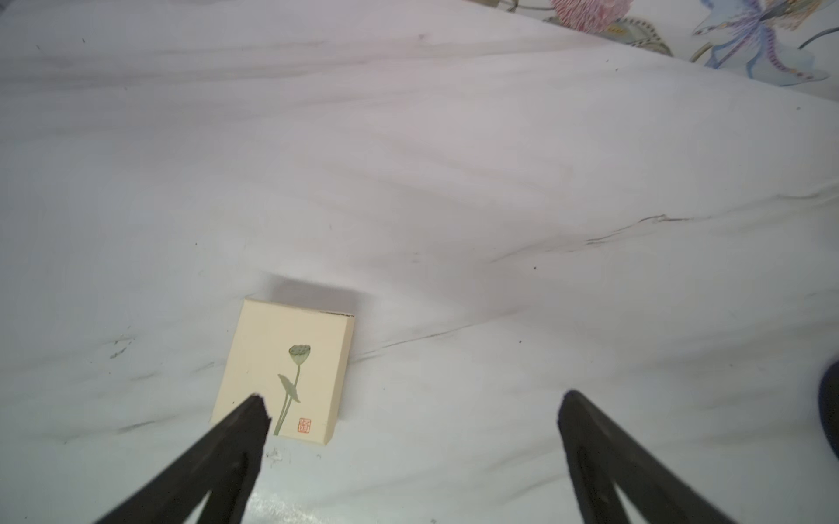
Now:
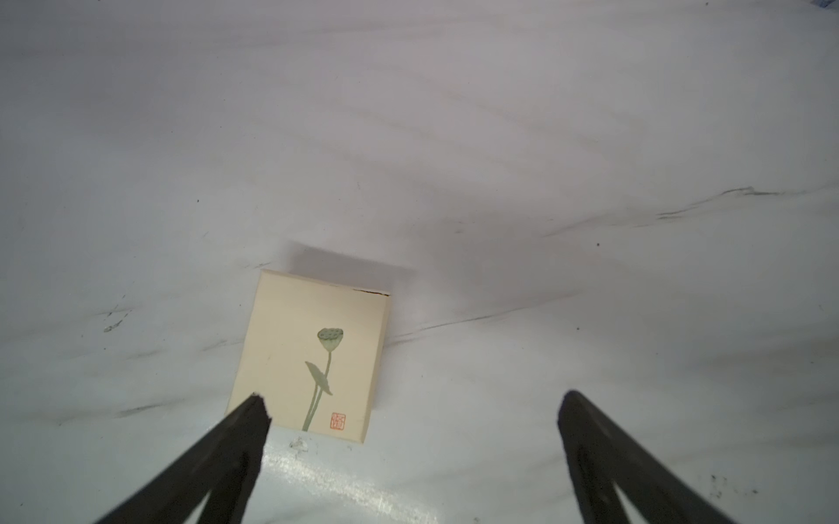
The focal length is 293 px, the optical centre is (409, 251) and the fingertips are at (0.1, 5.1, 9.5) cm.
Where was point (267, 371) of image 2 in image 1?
[245, 384]
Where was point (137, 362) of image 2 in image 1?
[137, 383]
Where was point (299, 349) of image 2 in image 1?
[272, 363]
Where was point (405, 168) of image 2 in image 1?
[370, 211]
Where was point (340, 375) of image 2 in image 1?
[307, 386]
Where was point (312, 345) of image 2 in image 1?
[283, 360]
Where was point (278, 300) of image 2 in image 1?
[257, 324]
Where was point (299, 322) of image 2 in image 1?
[274, 341]
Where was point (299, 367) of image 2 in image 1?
[272, 379]
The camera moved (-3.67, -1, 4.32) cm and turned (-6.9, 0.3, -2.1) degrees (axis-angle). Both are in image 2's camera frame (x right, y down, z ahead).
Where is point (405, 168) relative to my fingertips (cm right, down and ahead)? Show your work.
In image 1: (370, 211)
Lens distortion: small
Corrected for the turn = (370, 211) rotated by (6.9, -0.3, 2.1) degrees = (370, 173)
Parallax in x = 370 − 405 = -35 px
Pixels from centre = 370 − 409 = -39 px
Depth = (focal length × move right − pixels from centre × move ahead) / parallax = (293 × (-3.67) − (-39) × 4.32) / (-35) = (-1075.31 − (-168.48)) / (-35) = -906.83 / (-35) = 25.9 cm
Right of the camera ≈ -0.4 cm
Down from the camera ≈ -6.8 cm
Offset = (right, down, depth) − fingertips = (-0.4, -6.8, 25.9) − (0.1, 5.1, 9.5) = (-0.5, -11.9, 16.4) cm
Between the fingers? no
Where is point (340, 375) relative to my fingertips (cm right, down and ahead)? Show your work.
In image 1: (307, 386)
Lens distortion: small
Corrected for the turn = (307, 386) rotated by (6.9, -0.3, 2.1) degrees = (306, 342)
Parallax in x = 306 − 340 = -34 px
Pixels from centre = 306 − 409 = -103 px
Depth = (focal length × move right − pixels from centre × move ahead) / parallax = (293 × (-3.67) − (-103) × 4.32) / (-34) = (-1075.31 − (-444.96)) / (-34) = -630.35 / (-34) = 18.5 cm
Right of the camera ≈ -4.4 cm
Down from the camera ≈ 7.3 cm
Offset = (right, down, depth) − fingertips = (-4.4, 7.3, 18.5) − (0.1, 5.1, 9.5) = (-4.5, 2.2, 9.0) cm
Between the fingers? no
